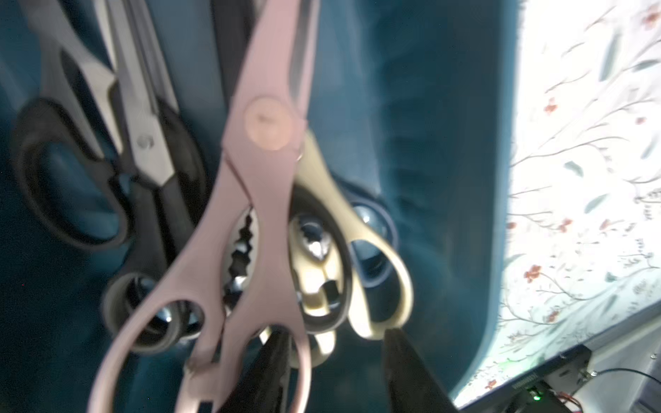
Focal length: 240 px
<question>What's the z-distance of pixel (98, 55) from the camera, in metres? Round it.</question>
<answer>0.08 m</answer>
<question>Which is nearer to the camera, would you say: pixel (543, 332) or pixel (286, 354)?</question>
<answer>pixel (286, 354)</answer>
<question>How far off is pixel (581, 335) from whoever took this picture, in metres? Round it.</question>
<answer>0.27 m</answer>
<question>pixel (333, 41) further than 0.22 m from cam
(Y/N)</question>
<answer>N</answer>
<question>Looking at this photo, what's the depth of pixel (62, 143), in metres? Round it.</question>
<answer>0.08 m</answer>
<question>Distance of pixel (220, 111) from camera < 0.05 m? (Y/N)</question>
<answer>N</answer>
